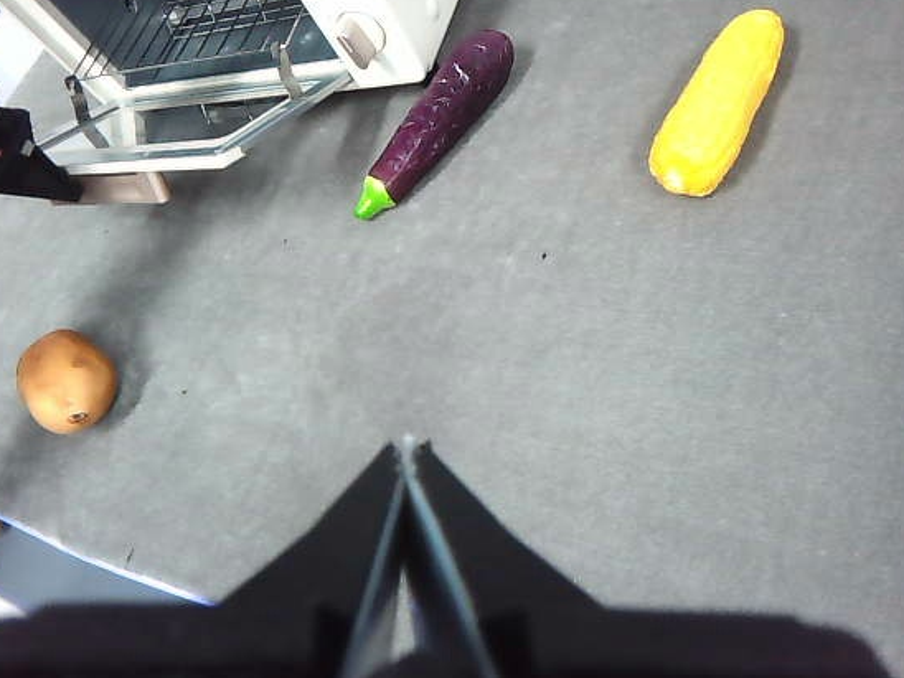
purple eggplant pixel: 433,121
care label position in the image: no care label in view
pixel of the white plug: not in frame
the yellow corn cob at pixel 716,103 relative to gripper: right by 17.0 cm / up by 3.3 cm / forward by 31.4 cm
